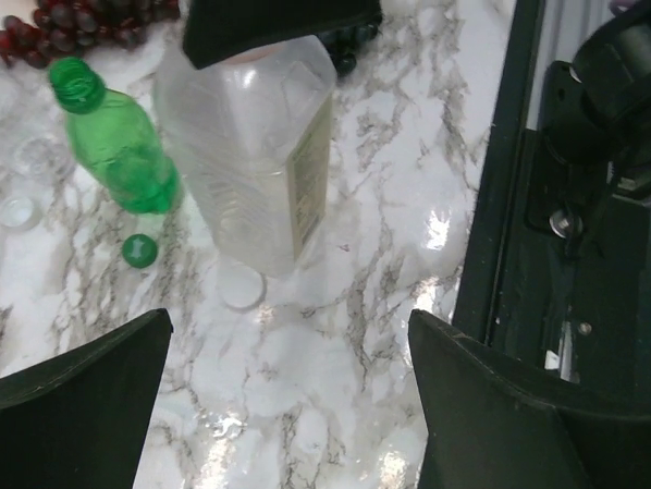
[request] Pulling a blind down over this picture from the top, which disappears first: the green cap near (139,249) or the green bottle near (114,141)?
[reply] The green bottle.
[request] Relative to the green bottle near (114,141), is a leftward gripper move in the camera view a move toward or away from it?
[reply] Toward.
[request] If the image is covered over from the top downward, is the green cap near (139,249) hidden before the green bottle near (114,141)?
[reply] No.
